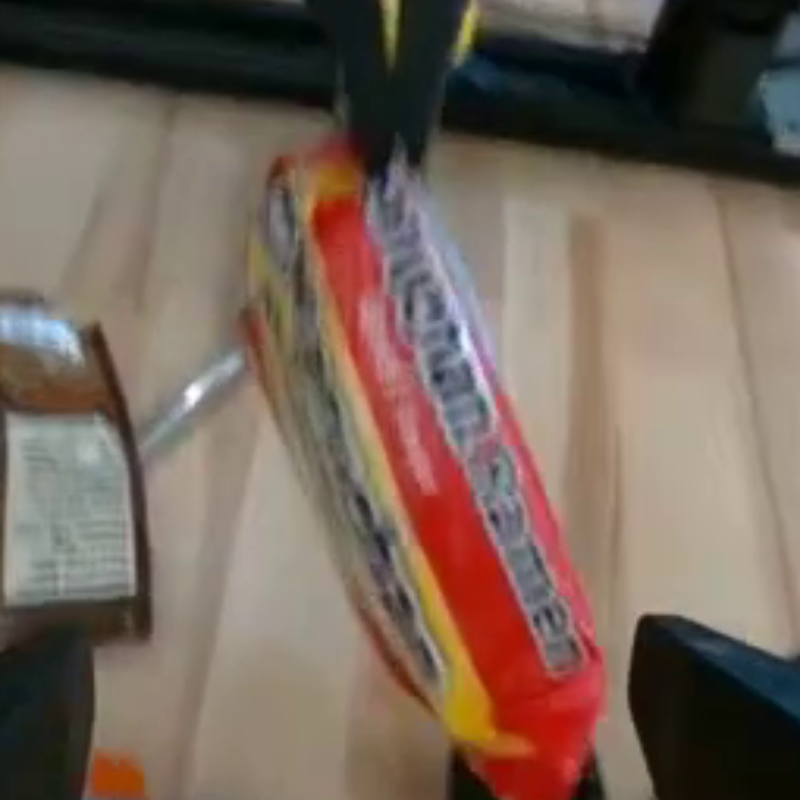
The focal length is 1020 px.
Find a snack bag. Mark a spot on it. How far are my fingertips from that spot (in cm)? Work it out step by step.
Where the fingertips would meet: at (389, 678), depth ≈ 10.9 cm
Snack bag: at (374, 371), depth ≈ 16.5 cm
Forward = object depth - fingertip depth = 16.5 - 10.9 = 5.6 cm
Right of the fingertips ≈ 0.3 cm
Down from the fingertips ≈ -4.0 cm
Distance = sqrt(forward^2 + right^2 + down^2) = sqrt(5.6^2 + 0.3^2 + (-4.0)^2) = 6.9 cm
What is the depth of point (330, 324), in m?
0.17
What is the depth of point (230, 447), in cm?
36.1
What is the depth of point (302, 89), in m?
0.49
